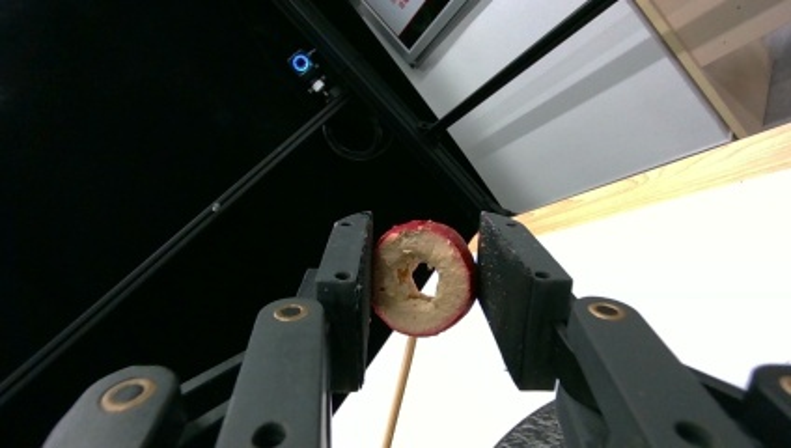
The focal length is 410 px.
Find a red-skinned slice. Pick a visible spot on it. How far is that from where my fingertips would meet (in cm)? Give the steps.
Where the fingertips would meet: at (426, 254), depth: about 11.2 cm
Red-skinned slice: at (420, 241), depth: about 11.1 cm
Ahead = object depth - fingertip depth = 11.1 - 11.2 = -0.1 cm
Right of the fingertips: about -0.2 cm
Down from the fingertips: about -0.4 cm
Distance = sqrt(ahead^2 + right^2 + down^2) = sqrt((-0.1)^2 + (-0.2)^2 + (-0.4)^2) = 0.5 cm
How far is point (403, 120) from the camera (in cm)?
155.1
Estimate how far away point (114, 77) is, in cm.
118.5
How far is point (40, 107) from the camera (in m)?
1.080
